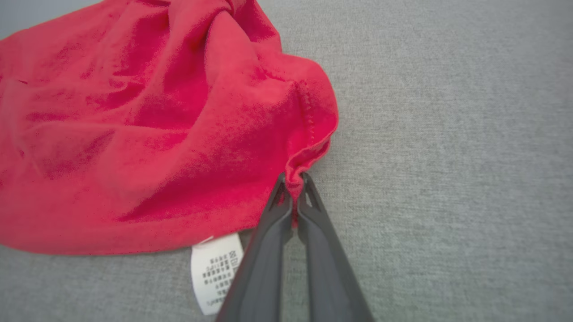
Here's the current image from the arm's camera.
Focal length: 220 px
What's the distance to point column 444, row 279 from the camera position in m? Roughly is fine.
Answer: roughly 0.09 m
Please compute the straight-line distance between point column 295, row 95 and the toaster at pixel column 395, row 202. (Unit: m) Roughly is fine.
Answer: not in this picture
